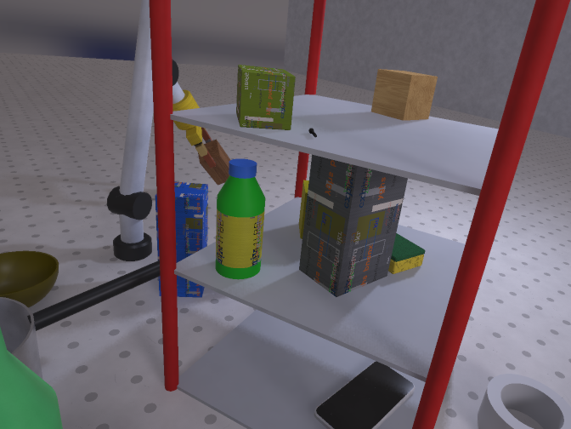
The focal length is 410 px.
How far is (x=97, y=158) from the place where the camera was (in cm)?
142.0

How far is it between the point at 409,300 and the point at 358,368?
196 millimetres

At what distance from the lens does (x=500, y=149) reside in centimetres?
26.5

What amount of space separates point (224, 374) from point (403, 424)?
250mm

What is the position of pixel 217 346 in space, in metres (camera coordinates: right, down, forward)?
(-0.101, 0.201, 0.635)

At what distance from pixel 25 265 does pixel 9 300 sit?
0.691ft

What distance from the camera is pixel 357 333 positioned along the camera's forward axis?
408 mm

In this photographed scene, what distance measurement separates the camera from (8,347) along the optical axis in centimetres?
59.4

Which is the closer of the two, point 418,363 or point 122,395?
point 418,363

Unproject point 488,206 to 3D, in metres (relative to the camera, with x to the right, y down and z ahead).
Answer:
(0.143, -0.006, 0.279)

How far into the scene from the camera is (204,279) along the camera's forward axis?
477 mm

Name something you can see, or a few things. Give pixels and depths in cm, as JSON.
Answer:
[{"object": "box", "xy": [264, 97], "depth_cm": 38.8}, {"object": "cube", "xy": [404, 94], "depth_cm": 52.0}, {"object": "block", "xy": [219, 160], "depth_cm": 105.0}]

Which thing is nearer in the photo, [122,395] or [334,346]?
[122,395]

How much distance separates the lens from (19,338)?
1.912 feet

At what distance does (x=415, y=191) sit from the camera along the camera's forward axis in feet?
4.600

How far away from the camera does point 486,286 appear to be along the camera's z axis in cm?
86.2

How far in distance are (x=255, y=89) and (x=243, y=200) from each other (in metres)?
0.119
